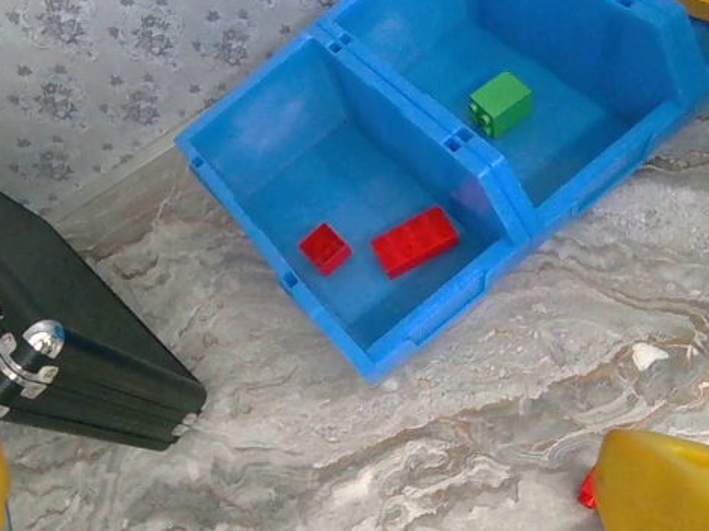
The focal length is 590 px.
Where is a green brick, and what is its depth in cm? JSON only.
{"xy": [500, 104], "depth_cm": 48.3}
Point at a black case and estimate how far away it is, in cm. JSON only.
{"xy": [45, 349], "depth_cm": 32.3}
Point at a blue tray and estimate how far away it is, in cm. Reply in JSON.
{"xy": [349, 134], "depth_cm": 56.0}
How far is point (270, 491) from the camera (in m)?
0.457
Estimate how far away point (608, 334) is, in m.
0.419
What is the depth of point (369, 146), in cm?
54.7
